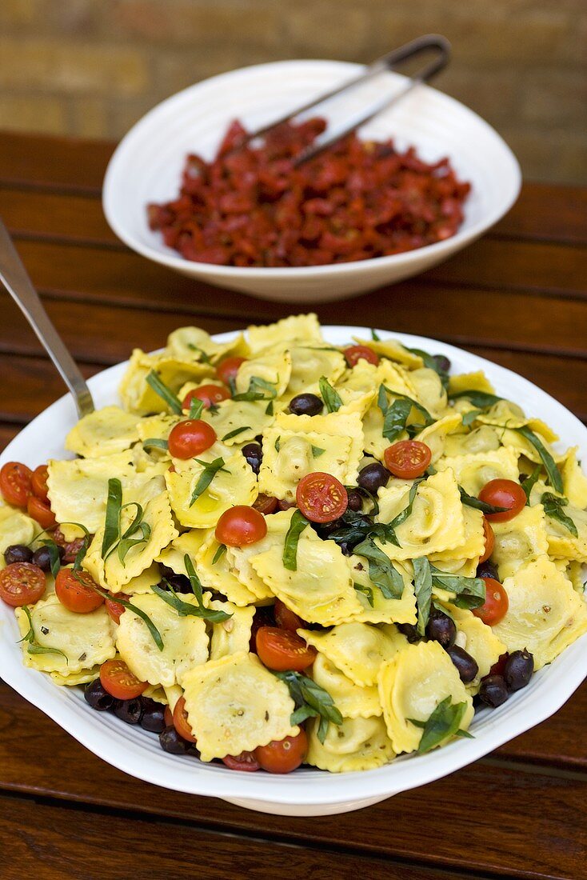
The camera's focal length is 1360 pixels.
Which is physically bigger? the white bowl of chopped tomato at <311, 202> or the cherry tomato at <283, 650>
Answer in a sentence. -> Comparing the real dimensions of the white bowl of chopped tomato at <311, 202> and the cherry tomato at <283, 650>, the bigger is the white bowl of chopped tomato.
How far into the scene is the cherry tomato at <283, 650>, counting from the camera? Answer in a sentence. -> The camera sees the cherry tomato at <283, 650> at a depth of 600 millimetres.
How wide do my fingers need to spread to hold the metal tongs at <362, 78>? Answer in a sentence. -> The estimated width of the metal tongs at <362, 78> is 29 millimetres.
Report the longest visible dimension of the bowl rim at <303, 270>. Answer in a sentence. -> The estimated length of the bowl rim at <303, 270> is 256 millimetres.
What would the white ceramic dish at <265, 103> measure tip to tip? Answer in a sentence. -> Measured along its longest side, the white ceramic dish at <265, 103> is about 286 millimetres.
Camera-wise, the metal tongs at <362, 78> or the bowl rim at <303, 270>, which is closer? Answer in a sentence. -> Comparing the metal tongs at <362, 78> and the bowl rim at <303, 270>, the smaller distance from the camera belongs to the bowl rim.
